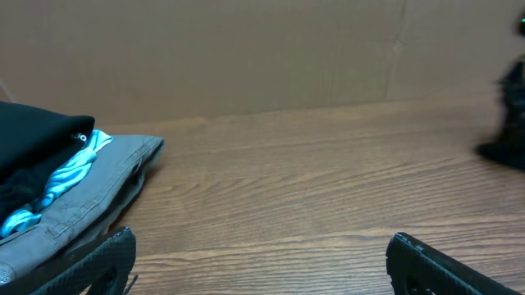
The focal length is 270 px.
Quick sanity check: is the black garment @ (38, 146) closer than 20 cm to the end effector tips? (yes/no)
no

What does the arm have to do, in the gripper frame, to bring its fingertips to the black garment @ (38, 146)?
24.2 cm to the left / 5.1 cm down / 18.5 cm forward

